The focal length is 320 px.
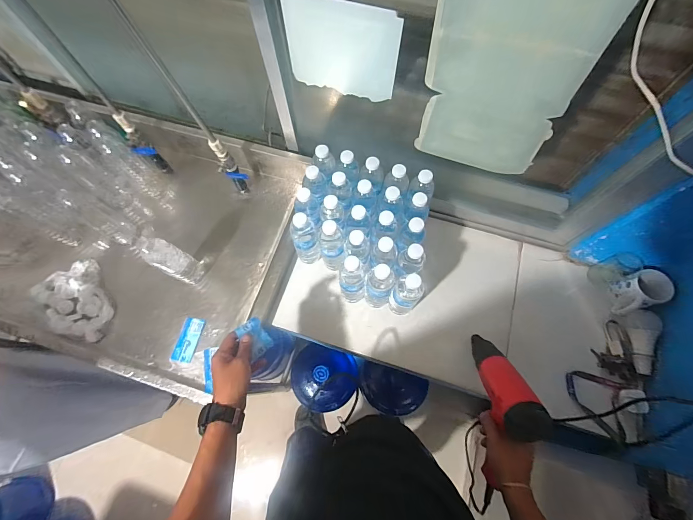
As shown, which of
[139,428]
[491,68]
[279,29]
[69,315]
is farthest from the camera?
[139,428]

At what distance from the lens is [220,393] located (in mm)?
527

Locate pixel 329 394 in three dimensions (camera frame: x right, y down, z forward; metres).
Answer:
(-0.066, 0.523, 1.249)

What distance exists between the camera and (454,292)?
0.85m

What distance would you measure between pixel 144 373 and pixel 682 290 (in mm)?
1329

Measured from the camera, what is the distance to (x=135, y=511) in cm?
142.9

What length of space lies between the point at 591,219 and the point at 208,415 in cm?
91.4

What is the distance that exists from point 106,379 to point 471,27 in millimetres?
1496

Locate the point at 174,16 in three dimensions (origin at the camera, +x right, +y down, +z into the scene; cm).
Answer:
(-49.1, -69.4, 91.8)

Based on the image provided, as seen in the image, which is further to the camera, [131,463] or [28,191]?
[131,463]

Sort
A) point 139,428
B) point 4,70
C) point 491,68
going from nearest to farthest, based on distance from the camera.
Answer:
point 491,68
point 4,70
point 139,428

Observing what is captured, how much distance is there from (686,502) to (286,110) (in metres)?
1.09

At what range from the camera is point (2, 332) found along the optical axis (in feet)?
2.69

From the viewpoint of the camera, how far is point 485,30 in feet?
1.54

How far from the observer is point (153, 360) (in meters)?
0.77

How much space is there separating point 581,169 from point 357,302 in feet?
2.52

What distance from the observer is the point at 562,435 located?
802mm

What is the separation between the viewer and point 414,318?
0.83 m

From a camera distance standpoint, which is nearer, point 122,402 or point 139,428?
point 122,402

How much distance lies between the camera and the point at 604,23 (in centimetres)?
41.5

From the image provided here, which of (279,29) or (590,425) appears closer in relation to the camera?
(279,29)

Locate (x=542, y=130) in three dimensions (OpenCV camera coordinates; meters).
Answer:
(0.360, -0.237, 0.591)

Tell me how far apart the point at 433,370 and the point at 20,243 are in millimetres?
1173
